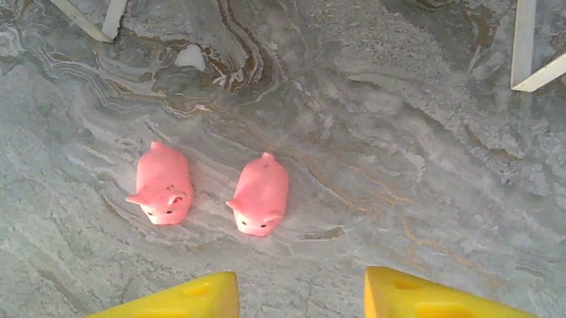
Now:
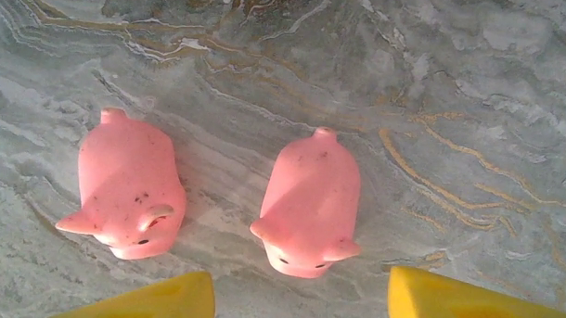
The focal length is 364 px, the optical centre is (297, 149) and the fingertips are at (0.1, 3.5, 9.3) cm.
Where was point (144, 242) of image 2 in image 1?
[169, 212]
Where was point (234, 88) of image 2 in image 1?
[223, 132]
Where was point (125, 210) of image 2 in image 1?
[161, 194]
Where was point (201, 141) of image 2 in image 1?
[203, 161]
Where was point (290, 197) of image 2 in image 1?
[248, 187]
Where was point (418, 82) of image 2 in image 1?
[327, 130]
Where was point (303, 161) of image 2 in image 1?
[255, 169]
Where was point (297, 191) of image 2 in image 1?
[251, 184]
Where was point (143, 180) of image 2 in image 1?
[171, 178]
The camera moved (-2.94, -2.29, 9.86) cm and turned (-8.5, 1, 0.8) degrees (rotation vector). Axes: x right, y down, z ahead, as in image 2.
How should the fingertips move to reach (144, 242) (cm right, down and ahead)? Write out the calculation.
Match in image 1: (169, 212)
Lens distortion: small
Corrected for the turn = (169, 212) rotated by (8.5, -1, -0.8) degrees = (164, 159)
Disparity in y = 159 - 242 = -83 px
Pixels from centre = 159 - 149 = 10 px
Depth = (focal length * move down - pixels from centre * move ahead) / disparity = (364 * (-2.29) - 10 * 9.86) / (-83) = (-833.56 - 98.6) / (-83) = -932.16 / (-83) = 11.2 cm
Right of the camera = (x - centre x) * depth / focal length = (144 - 297) * 11.2 / 364 = -4.7 cm
Down from the camera = (y - centre y) * depth / focal length = (242 - 149) * 11.2 / 364 = 2.9 cm
From the fingertips = (right, down, depth) - fingertips = (-4.7, 2.9, 11.2) - (0.1, 3.5, 9.3) = (-4.8, -0.6, 1.9) cm
Would closing now pinch that exact spot? no
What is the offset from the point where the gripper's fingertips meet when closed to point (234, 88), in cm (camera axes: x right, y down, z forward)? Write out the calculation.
Match in image 1: (223, 132)
Lens distortion: small
Corrected for the turn = (223, 132) rotated by (8.5, -1, -0.8) degrees = (214, 78)
Disparity in x = 214 - 234 = -20 px
Pixels from centre = 214 - 297 = -83 px
Depth = (focal length * move right - pixels from centre * move ahead) / disparity = (364 * (-2.94) - (-83) * 9.86) / (-20) = (-1070.16 - (-818.38)) / (-20) = -251.78 / (-20) = 12.6 cm
Right of the camera = (x - centre x) * depth / focal length = (234 - 297) * 12.6 / 364 = -2.2 cm
Down from the camera = (y - centre y) * depth / focal length = (88 - 149) * 12.6 / 364 = -2.1 cm
From the fingertips = (right, down, depth) - fingertips = (-2.2, -2.1, 12.6) - (0.1, 3.5, 9.3) = (-2.3, -5.6, 3.3) cm
Would closing now pinch that exact spot? no
